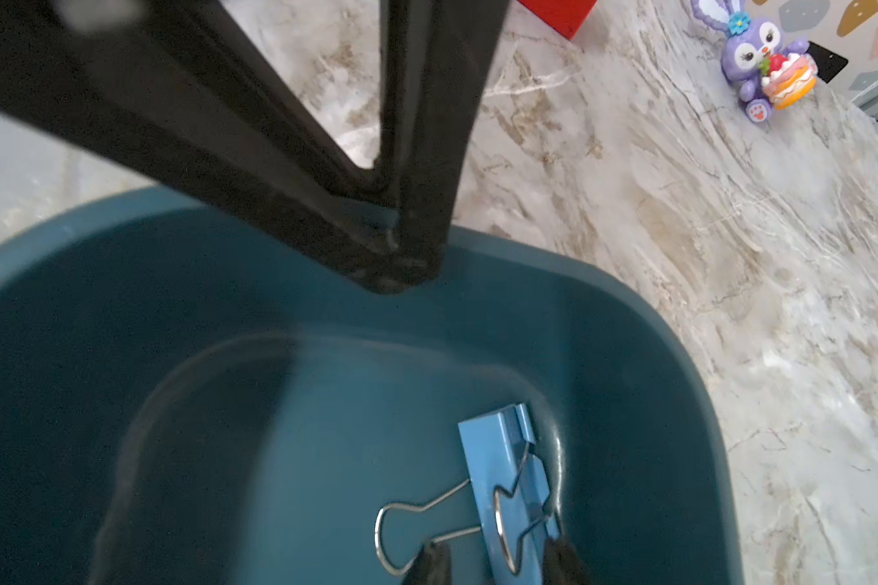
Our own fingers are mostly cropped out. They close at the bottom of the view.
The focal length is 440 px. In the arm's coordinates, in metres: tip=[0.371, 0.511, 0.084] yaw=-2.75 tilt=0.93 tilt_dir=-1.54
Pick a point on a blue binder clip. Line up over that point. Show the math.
Blue binder clip: pixel (509, 484)
Spot straight below the gripper: (428, 541)
Offset right in the picture ~ 0.021 m
Offset up in the picture ~ 0.016 m
Picture right, in the arm's axes = (cos(yaw), sin(yaw)) = (cos(-2.75), sin(-2.75)) = (-0.924, -0.382)
Picture up, in the arm's axes = (-sin(yaw), cos(yaw)) = (0.382, -0.924)
Move = offset right * picture right + offset up * picture up = 0.021 * (-0.924, -0.382) + 0.016 * (0.382, -0.924) = (-0.013, -0.023) m
Goal = tip + move = (0.371, 0.511) + (-0.013, -0.023) = (0.358, 0.488) m
Distance to move = sqrt((-0.013)**2 + (-0.023)**2) = 0.026 m
Lined up already (within 0.02 m)? 0.026 >= 0.02, so no
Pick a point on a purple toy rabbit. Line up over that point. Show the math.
Purple toy rabbit: pixel (755, 36)
Spot straight below the gripper: (428, 541)
Offset right in the picture ~ 0.187 m
Offset up in the picture ~ 0.273 m
Picture right, in the arm's axes = (cos(yaw), sin(yaw)) = (cos(-2.75), sin(-2.75)) = (-0.924, -0.382)
Picture up, in the arm's axes = (-sin(yaw), cos(yaw)) = (0.382, -0.924)
Move = offset right * picture right + offset up * picture up = 0.187 * (-0.924, -0.382) + 0.273 * (0.382, -0.924) = (-0.069, -0.324) m
Goal = tip + move = (0.371, 0.511) + (-0.069, -0.324) = (0.302, 0.187) m
Distance to move = sqrt((-0.069)**2 + (-0.324)**2) = 0.331 m
Lined up already (within 0.02 m)? 0.331 >= 0.02, so no
